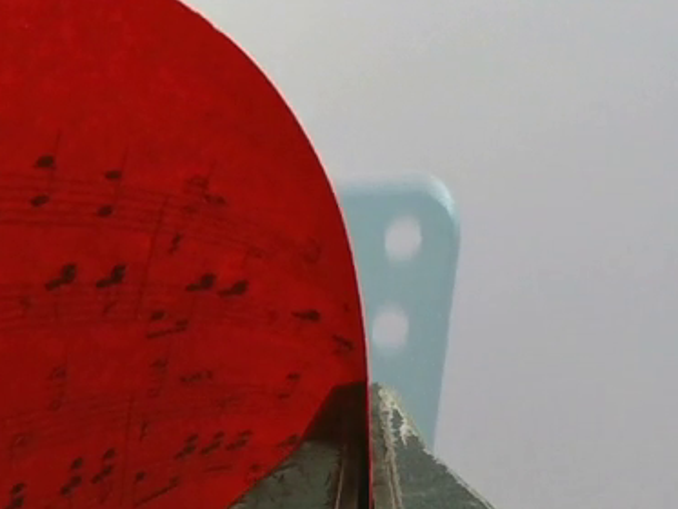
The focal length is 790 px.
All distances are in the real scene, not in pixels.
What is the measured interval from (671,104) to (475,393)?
0.33 m

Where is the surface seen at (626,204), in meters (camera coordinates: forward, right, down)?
(0.724, 0.267, -0.046)

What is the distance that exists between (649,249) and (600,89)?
0.16m

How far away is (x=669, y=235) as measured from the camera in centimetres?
70.4

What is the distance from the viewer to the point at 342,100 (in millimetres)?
871

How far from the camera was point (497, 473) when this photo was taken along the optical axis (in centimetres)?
77.8

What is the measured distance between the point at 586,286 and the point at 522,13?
0.895ft

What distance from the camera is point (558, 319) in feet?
2.46

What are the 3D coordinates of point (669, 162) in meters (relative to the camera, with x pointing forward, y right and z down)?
(0.707, 0.300, -0.083)

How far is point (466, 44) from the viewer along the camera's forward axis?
0.80 meters

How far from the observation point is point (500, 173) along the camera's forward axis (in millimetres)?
782

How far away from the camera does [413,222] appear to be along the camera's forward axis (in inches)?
14.15

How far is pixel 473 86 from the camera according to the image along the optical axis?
0.80m

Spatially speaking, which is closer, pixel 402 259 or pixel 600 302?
pixel 402 259

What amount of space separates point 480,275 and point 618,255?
136mm

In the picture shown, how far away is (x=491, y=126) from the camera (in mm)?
789

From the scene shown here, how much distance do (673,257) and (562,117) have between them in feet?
0.55

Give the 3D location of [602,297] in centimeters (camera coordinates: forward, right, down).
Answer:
(73.1, 24.8, 4.0)

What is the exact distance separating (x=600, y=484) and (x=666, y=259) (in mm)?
221
